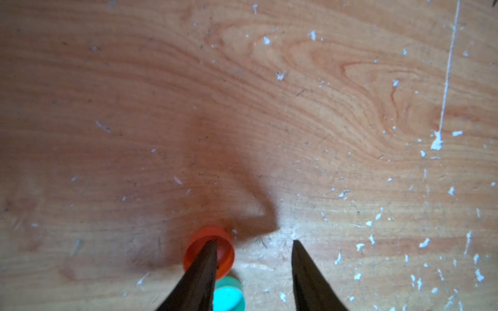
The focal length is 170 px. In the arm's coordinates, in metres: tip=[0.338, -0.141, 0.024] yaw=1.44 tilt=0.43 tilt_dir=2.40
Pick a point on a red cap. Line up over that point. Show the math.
Red cap: at (224, 253)
Spot straight below the gripper: (248, 240)
Error right in the image ≈ -0.014 m
Error up in the image ≈ -0.003 m
Image right, in the arm's axes = (cos(yaw), sin(yaw)) = (cos(1.44), sin(1.44)) = (0.130, 0.991)
Image up, in the arm's axes = (-sin(yaw), cos(yaw)) = (-0.991, 0.130)
Move = error right · image right + error up · image up = -0.014 · (0.130, 0.991) + (-0.003) · (-0.991, 0.130) = (0.001, -0.014) m
Goal = tip + move = (0.338, -0.141) + (0.001, -0.014) = (0.339, -0.155) m
Distance to move = √(0.001² + (-0.014)²) = 0.014 m
Lined up already (within 0.02 m)? 0.014 < 0.02, so yes
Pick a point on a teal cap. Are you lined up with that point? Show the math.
Teal cap: at (229, 295)
Spot straight below the gripper: (248, 240)
Error right in the image ≈ -0.012 m
Error up in the image ≈ -0.026 m
Image right, in the arm's axes = (cos(yaw), sin(yaw)) = (cos(1.44), sin(1.44)) = (0.130, 0.991)
Image up, in the arm's axes = (-sin(yaw), cos(yaw)) = (-0.991, 0.130)
Move = error right · image right + error up · image up = -0.012 · (0.130, 0.991) + (-0.026) · (-0.991, 0.130) = (0.024, -0.015) m
Goal = tip + move = (0.338, -0.141) + (0.024, -0.015) = (0.362, -0.156) m
Distance to move = √(0.024² + (-0.015)²) = 0.028 m
Lined up (within 0.02 m)? 0.028 ≥ 0.02, so no
